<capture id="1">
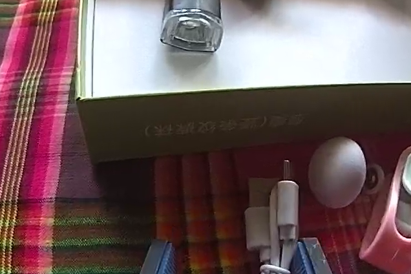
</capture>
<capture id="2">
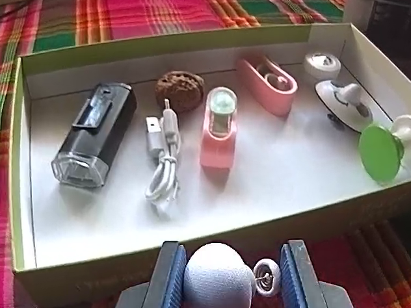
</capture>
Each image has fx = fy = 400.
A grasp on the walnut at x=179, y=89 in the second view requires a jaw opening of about 3.0cm.
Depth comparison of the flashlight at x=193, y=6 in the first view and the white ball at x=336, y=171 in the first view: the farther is the flashlight.
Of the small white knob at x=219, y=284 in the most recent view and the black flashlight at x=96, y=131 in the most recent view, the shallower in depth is the small white knob.
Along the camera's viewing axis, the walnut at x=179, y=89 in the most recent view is 22.8cm out.
